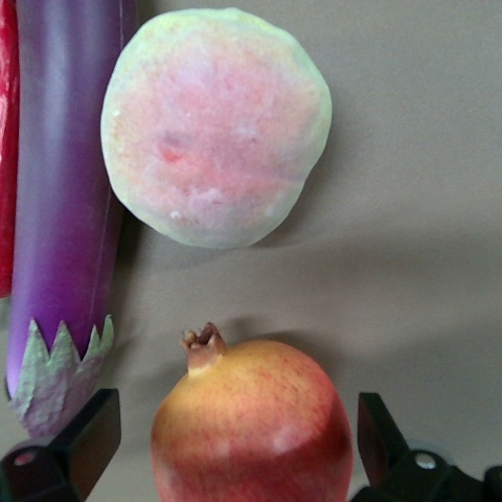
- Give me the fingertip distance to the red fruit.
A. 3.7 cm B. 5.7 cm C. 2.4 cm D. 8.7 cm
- A.
